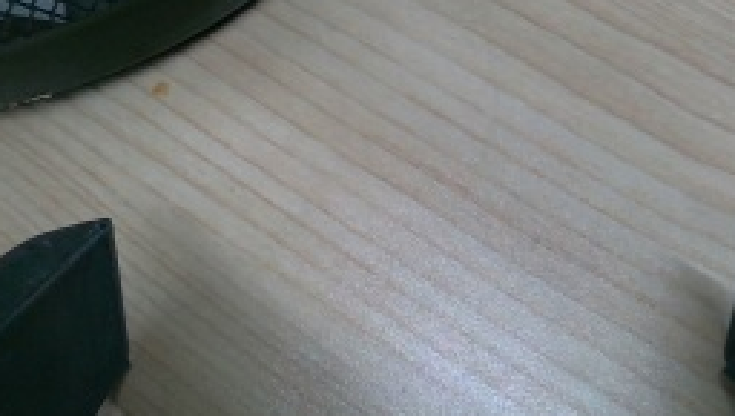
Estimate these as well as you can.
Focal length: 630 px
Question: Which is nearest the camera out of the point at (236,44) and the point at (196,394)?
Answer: The point at (196,394)

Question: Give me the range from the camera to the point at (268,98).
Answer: Approx. 0.125 metres

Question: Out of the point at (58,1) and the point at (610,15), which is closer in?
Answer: The point at (58,1)

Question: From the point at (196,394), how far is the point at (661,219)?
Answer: Approx. 0.087 metres

